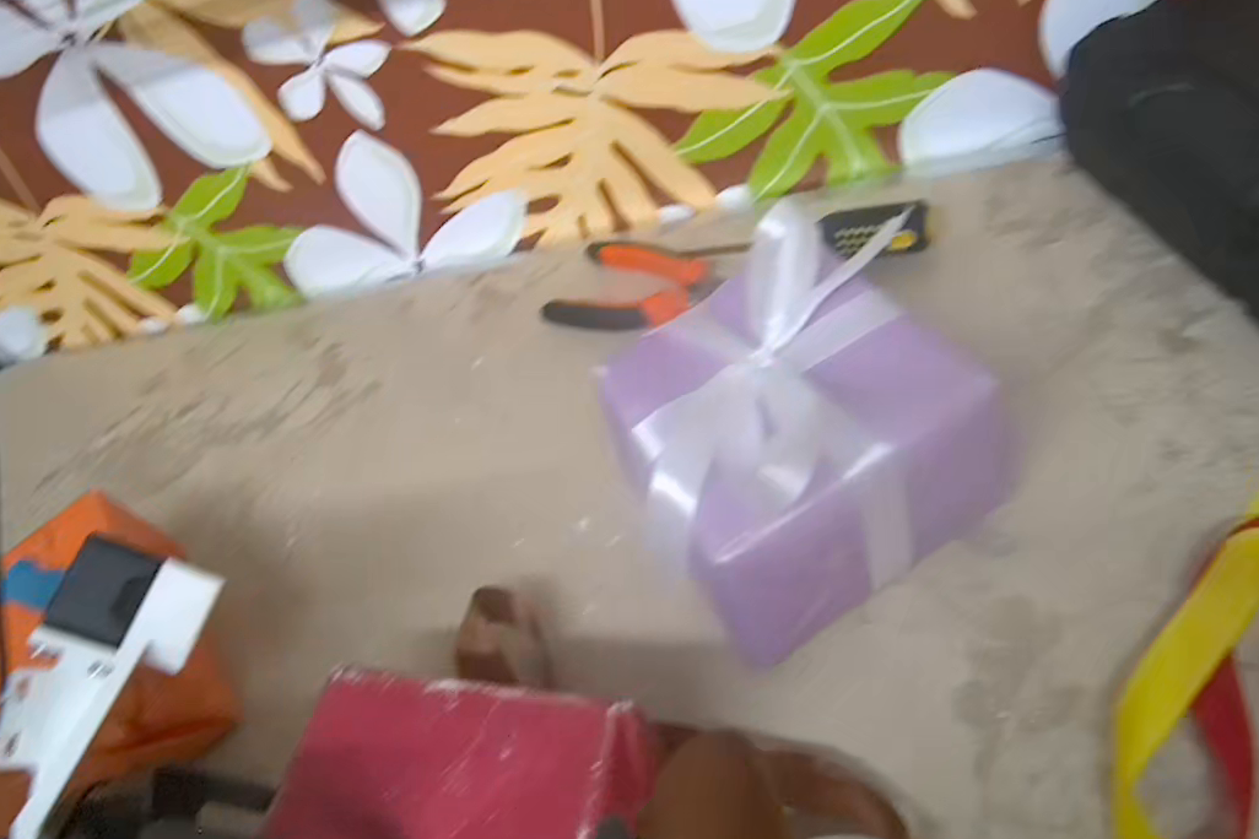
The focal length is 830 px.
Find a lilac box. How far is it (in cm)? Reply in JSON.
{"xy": [836, 475], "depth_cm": 31.4}
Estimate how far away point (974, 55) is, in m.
0.52
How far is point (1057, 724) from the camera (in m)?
0.31
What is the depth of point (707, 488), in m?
0.32
